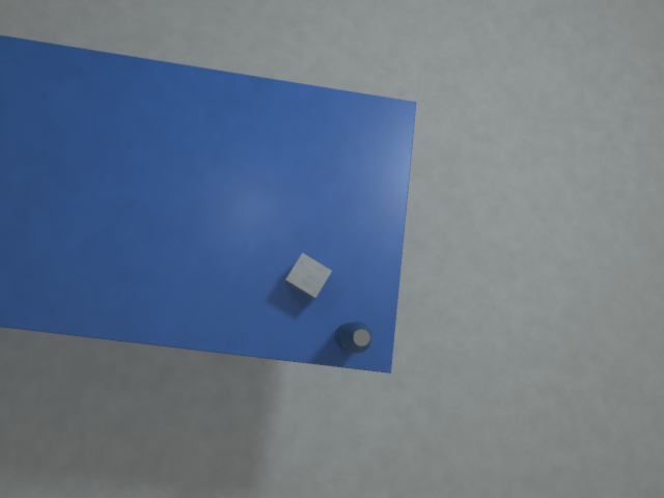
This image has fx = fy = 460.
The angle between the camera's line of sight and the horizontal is 79 degrees.
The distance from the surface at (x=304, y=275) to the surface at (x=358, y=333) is 0.194 m.
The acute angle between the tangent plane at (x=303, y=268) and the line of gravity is 90 degrees.
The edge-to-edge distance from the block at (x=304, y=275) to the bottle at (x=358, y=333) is 0.081 m.
